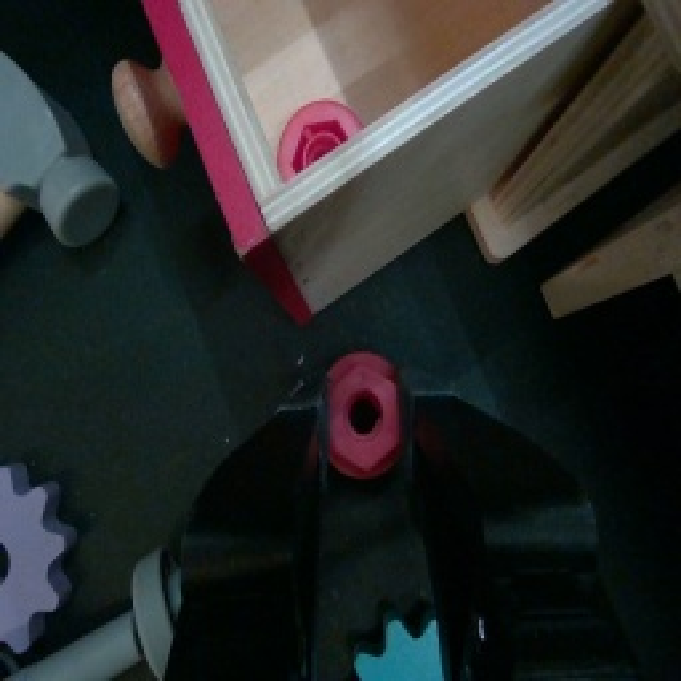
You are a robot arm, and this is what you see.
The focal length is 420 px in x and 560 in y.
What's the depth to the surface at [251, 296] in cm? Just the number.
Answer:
15.9
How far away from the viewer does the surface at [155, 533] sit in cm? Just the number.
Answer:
14.9
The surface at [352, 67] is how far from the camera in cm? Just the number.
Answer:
16.5
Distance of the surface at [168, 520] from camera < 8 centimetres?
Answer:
No
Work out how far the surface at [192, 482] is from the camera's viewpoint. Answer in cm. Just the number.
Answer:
15.1
